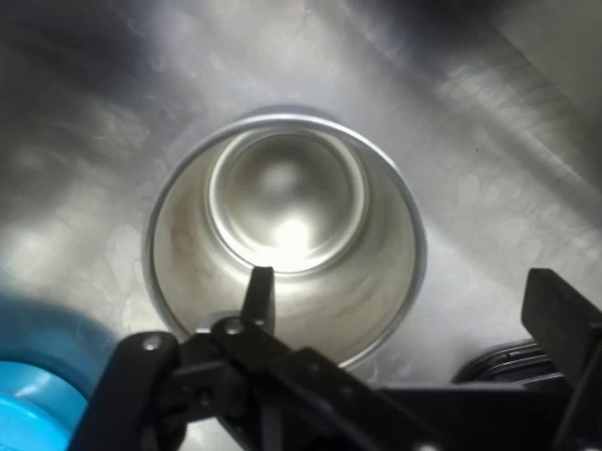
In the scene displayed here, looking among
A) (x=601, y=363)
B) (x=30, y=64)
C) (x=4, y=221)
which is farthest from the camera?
(x=4, y=221)

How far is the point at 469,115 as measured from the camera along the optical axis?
22.3cm

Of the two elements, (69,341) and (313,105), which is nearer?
(313,105)

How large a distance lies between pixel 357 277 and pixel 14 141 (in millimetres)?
181

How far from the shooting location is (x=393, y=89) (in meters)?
0.220

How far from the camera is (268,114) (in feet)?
0.727

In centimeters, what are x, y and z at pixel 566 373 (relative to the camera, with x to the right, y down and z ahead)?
(7.7, 4.3, 13.1)

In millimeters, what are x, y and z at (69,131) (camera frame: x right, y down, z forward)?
(-111, -45, 226)

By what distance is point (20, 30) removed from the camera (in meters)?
0.212

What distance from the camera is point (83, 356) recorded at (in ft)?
0.861

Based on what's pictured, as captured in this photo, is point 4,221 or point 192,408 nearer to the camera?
point 192,408

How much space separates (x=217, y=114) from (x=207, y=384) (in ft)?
0.474

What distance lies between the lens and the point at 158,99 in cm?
22.1

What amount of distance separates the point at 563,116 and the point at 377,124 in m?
0.091

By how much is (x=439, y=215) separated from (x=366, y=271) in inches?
1.91

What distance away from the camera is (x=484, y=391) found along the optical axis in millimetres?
93

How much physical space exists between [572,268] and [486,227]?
5.6 cm

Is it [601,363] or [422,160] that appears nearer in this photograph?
[601,363]

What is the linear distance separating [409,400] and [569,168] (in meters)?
0.200

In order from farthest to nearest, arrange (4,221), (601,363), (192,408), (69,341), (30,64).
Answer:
(69,341) → (4,221) → (30,64) → (192,408) → (601,363)

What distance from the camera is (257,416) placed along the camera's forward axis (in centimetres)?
10.2

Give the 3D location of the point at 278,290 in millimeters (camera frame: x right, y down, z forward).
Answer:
(-12, 34, 241)

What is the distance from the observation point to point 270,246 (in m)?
0.241
